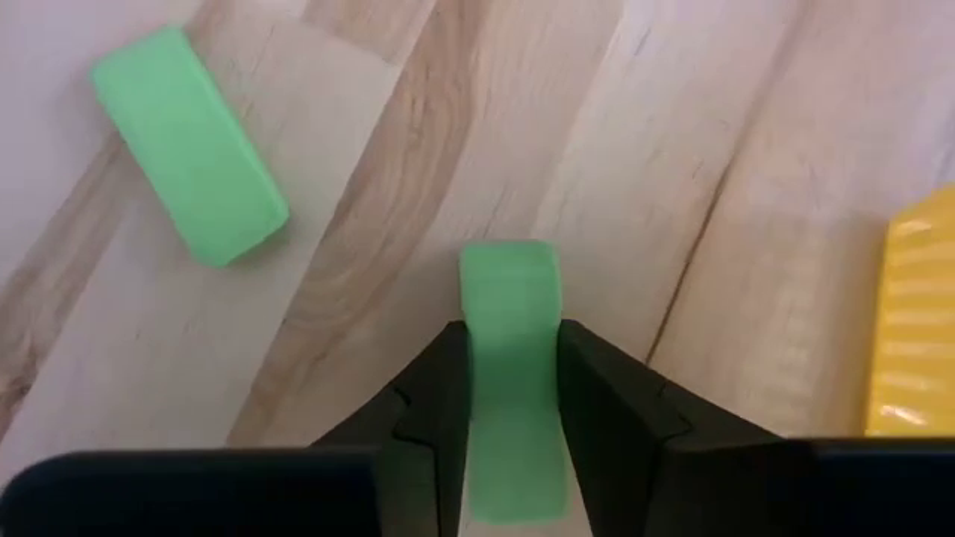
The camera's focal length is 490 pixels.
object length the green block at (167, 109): 0.05 m
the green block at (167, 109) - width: 0.02 m
